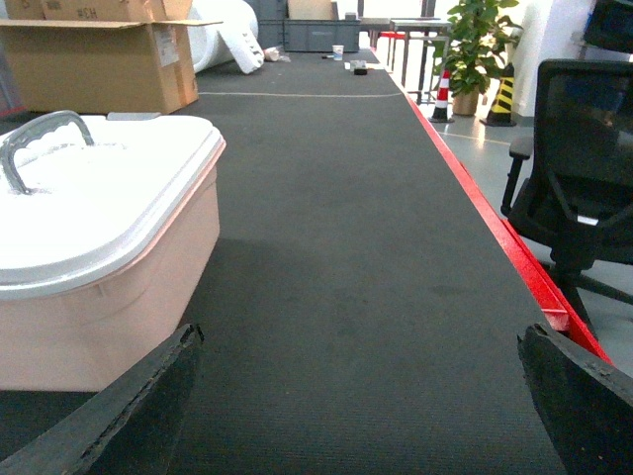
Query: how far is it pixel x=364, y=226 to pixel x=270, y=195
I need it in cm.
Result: My estimate is 19.4 cm.
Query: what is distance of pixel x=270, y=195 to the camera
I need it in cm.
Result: 70.7 cm or so.
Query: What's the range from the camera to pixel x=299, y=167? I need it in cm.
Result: Maybe 83.2 cm.
